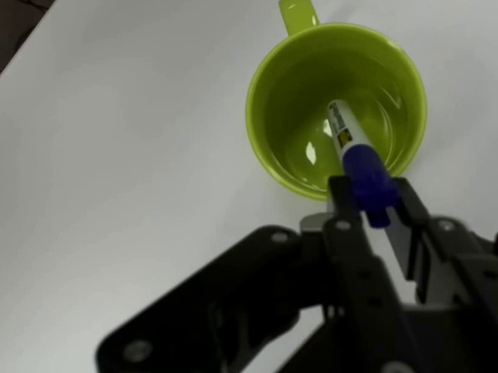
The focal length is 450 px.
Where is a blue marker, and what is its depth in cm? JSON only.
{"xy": [376, 191], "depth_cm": 15.5}
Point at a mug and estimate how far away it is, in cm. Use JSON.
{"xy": [335, 62], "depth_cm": 25.0}
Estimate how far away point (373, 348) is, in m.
0.074
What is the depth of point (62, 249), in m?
0.323
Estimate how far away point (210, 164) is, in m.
0.315
